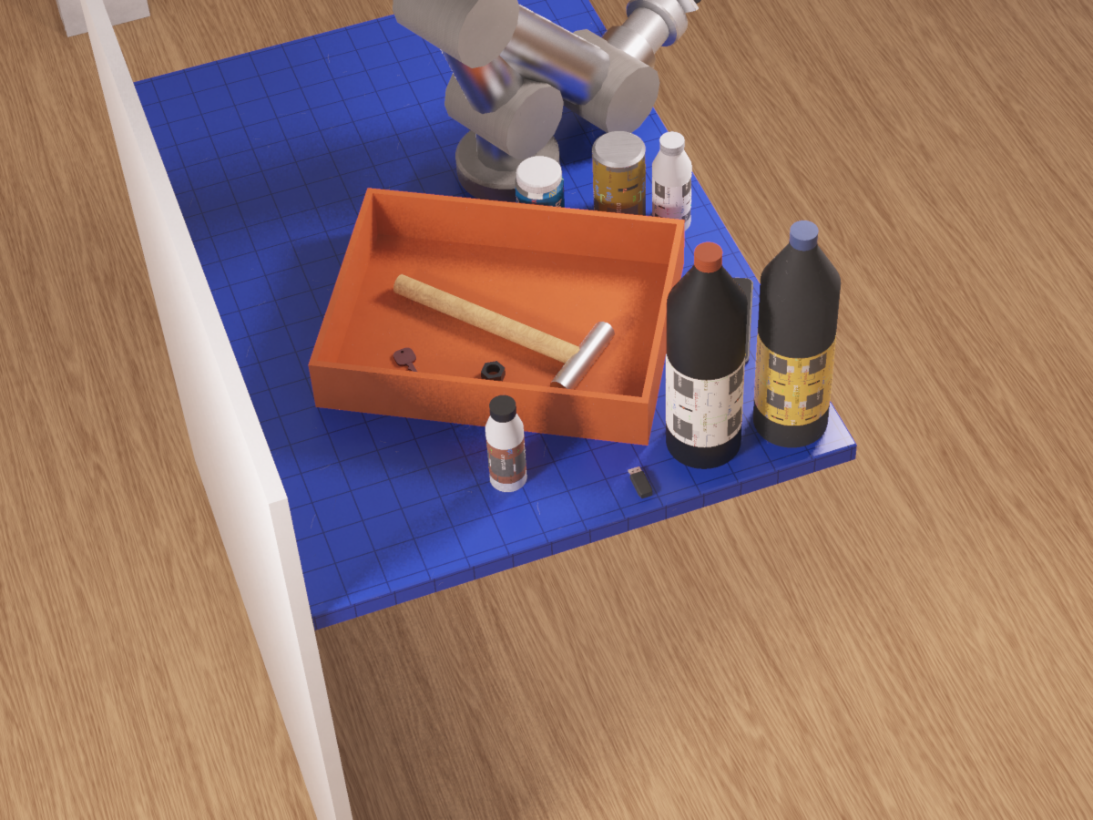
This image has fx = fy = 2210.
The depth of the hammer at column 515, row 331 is 2.66 metres.
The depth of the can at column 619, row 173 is 2.71 metres.
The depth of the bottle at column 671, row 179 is 2.72 metres.
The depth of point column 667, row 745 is 3.25 metres.
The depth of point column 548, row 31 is 2.71 metres.
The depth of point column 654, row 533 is 3.51 metres.
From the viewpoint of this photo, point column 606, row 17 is 4.34 metres away.
